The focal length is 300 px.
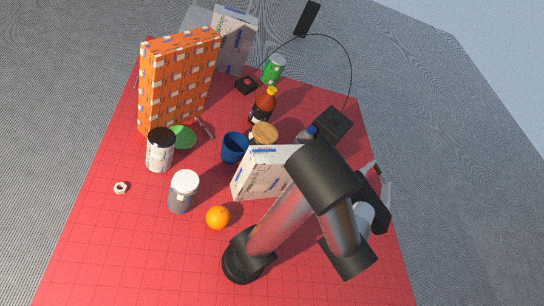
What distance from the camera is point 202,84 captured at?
0.845m

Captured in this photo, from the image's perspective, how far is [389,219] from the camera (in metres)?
0.687

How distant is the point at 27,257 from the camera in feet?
4.326

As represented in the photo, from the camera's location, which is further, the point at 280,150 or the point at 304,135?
the point at 304,135

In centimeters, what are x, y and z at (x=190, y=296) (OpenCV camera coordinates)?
(-17.9, 31.5, 65.0)

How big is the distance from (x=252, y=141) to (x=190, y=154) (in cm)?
18.3

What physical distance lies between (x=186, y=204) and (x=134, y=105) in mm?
389

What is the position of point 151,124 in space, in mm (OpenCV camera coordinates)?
(-322, -77, 790)

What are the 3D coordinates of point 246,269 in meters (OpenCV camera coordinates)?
(-0.053, 0.247, 0.626)

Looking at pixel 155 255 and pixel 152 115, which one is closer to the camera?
pixel 155 255

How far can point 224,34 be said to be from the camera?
1008 millimetres

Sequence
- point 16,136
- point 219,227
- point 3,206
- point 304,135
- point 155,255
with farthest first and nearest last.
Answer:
point 16,136, point 3,206, point 304,135, point 219,227, point 155,255

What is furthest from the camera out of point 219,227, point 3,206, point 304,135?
point 3,206

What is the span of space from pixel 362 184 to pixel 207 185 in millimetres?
525

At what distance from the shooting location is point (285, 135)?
3.465 ft

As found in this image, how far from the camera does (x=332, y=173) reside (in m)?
0.390

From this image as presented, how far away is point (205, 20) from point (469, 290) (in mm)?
2696

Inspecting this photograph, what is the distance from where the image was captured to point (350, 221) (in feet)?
1.541

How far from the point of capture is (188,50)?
690 millimetres

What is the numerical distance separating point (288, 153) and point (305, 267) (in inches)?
12.22

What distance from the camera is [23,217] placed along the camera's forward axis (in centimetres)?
140.2

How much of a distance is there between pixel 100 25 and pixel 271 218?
2538 millimetres
